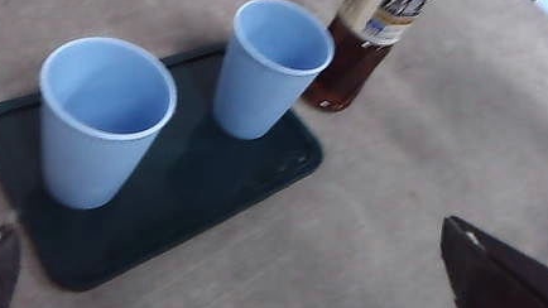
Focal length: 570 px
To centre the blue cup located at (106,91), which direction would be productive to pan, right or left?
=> Left.
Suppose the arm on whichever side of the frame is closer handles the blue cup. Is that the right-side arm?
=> No.
